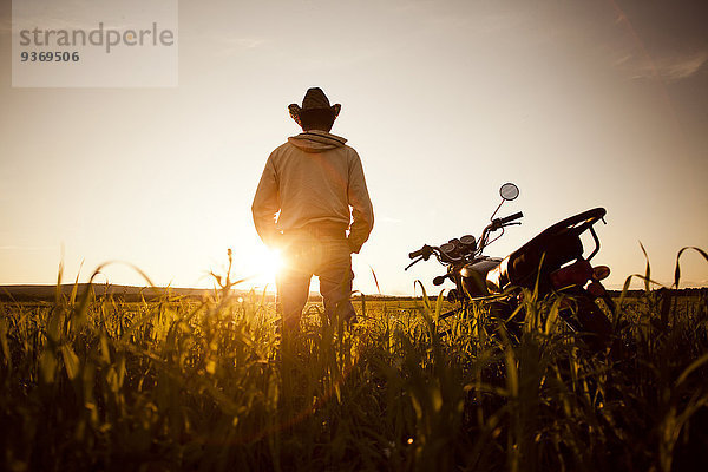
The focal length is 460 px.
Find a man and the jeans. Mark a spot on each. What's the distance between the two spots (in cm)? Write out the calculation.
Man: at (313, 212), depth: about 281.3 cm
Jeans: at (319, 264), depth: about 276.8 cm
Difference in the image plane: about 31.5 cm
Depth difference = 281.3 - 276.8 = 4.5 cm
Straight-line distance = sqrt(difference in the image plane^2 + depth difference^2) = sqrt(31.5^2 + 4.5^2) = 31.8 cm
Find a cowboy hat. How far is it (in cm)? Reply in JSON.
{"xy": [313, 104], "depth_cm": 298.8}
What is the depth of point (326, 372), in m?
1.792
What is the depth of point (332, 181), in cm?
292.4
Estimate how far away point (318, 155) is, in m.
2.935
